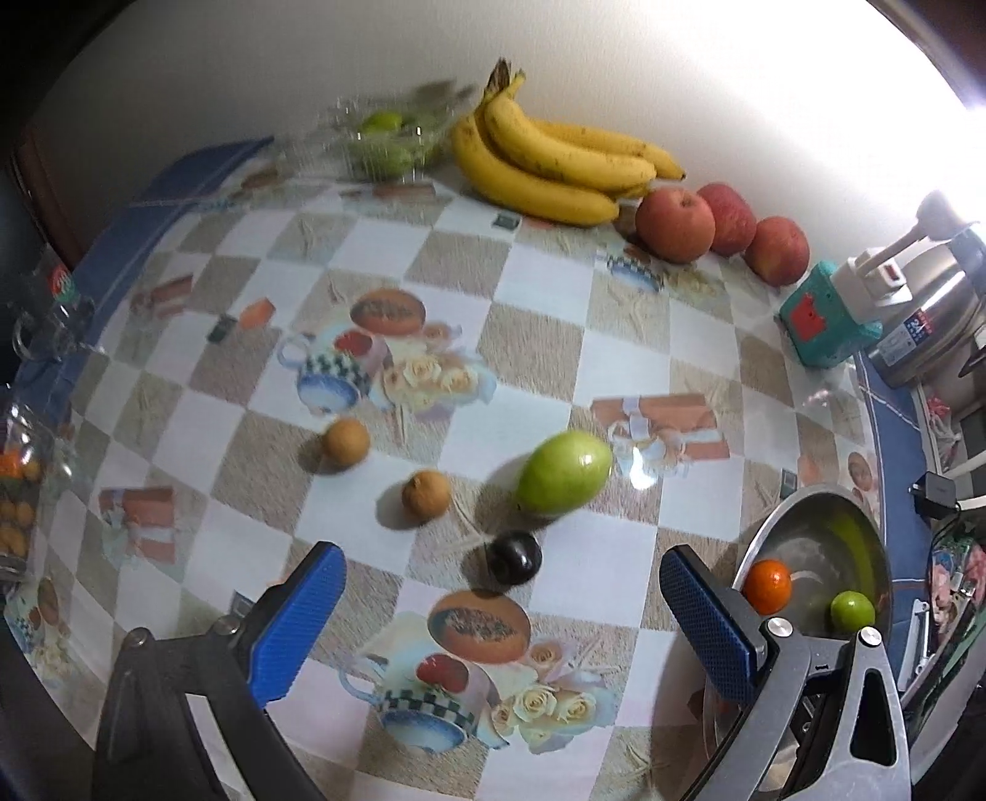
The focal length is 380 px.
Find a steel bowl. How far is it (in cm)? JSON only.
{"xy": [816, 516], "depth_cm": 20.7}
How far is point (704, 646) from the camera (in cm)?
7.6
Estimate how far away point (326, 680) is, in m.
0.155
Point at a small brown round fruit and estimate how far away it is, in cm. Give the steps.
Location: (426, 496)
Edges: (410, 512), (445, 477)
Size in the image = sqrt((445 - 410)^2 + (512 - 477)^2) = 49 px
Physical size: about 2.5 cm
Depth = focal length * physical size / size in the image = 380 * 2.5 / 49 = 19.4 cm
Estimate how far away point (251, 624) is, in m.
0.063
